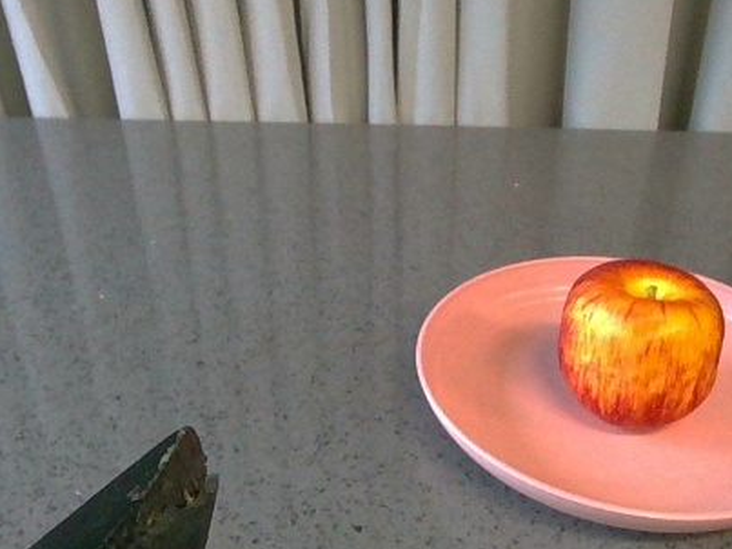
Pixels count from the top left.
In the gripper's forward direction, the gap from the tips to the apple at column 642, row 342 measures 16.2 cm.
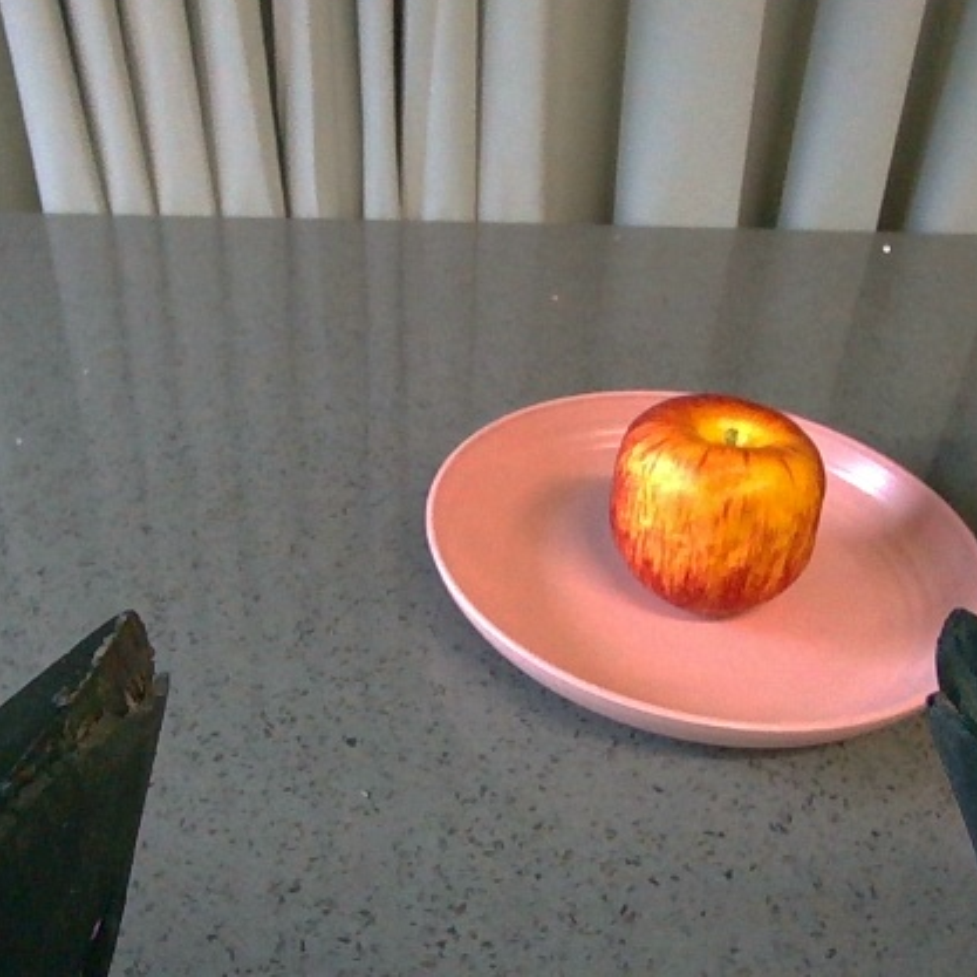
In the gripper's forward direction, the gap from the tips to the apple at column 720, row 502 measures 16.1 cm.
